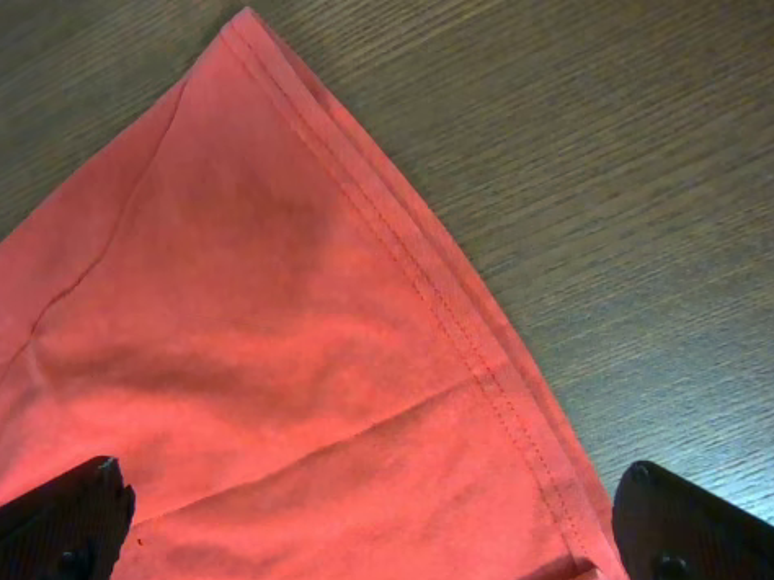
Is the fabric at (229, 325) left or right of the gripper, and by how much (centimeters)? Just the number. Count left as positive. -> +5.7
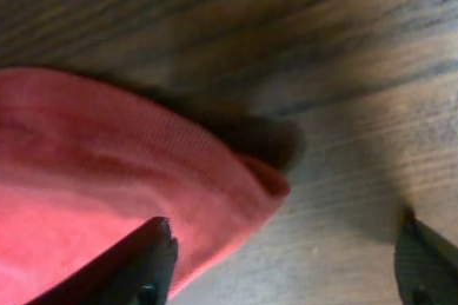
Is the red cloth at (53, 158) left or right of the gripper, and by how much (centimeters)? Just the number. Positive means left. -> +5.3
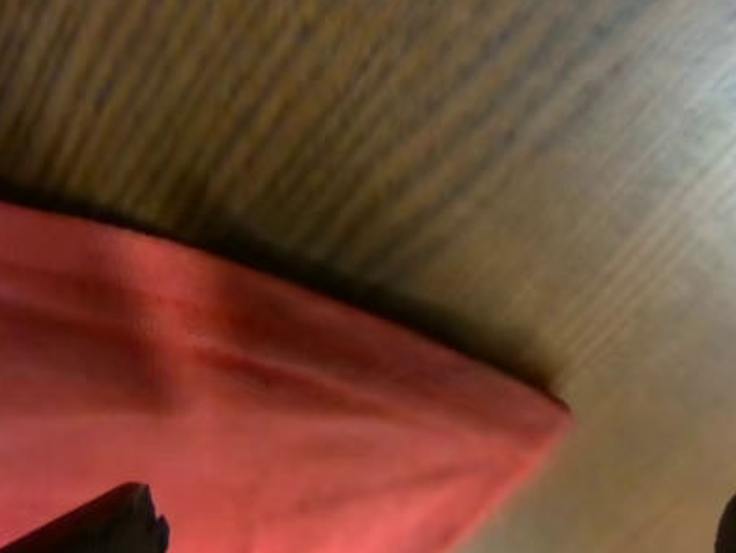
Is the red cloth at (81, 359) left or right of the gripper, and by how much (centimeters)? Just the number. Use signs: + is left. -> +6.4
